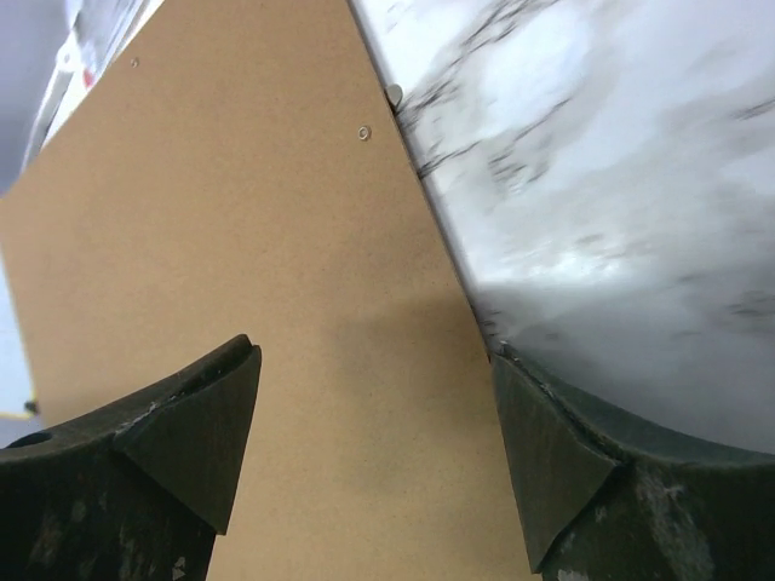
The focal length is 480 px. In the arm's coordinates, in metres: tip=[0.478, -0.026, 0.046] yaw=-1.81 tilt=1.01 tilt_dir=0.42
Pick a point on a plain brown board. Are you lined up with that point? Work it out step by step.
Plain brown board: at (211, 202)
Spot straight below the gripper: (415, 344)
Error right in the image ≈ -0.103 m
Error up in the image ≈ 0.053 m
Image right, in the arm's axes = (cos(yaw), sin(yaw)) = (cos(-1.81), sin(-1.81)) = (-0.237, -0.972)
Image up, in the arm's axes = (-sin(yaw), cos(yaw)) = (0.972, -0.237)
Move = error right * image right + error up * image up = -0.103 * (-0.237, -0.972) + 0.053 * (0.972, -0.237) = (0.076, 0.088) m
Target = tip + move = (0.478, -0.026) + (0.076, 0.088) = (0.554, 0.062) m
Distance to move = sqrt(0.076^2 + 0.088^2) = 0.116 m
Lined up (within 0.02 m)? 0.116 >= 0.02, so no
